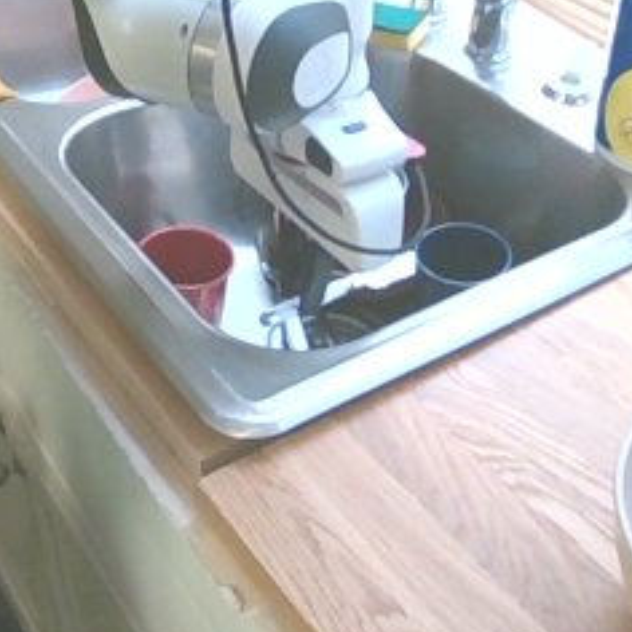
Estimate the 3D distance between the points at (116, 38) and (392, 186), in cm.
22.6
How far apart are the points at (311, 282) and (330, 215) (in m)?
0.10
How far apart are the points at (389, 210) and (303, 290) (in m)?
0.15
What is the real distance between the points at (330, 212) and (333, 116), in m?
0.08
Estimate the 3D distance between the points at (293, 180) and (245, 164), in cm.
7.9
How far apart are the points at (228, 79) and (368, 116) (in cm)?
15.2
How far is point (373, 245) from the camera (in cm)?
78.1
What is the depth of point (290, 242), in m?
0.89
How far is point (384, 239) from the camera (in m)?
0.78
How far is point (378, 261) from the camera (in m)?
0.79
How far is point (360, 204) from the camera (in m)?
0.76
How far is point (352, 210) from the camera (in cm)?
76.5
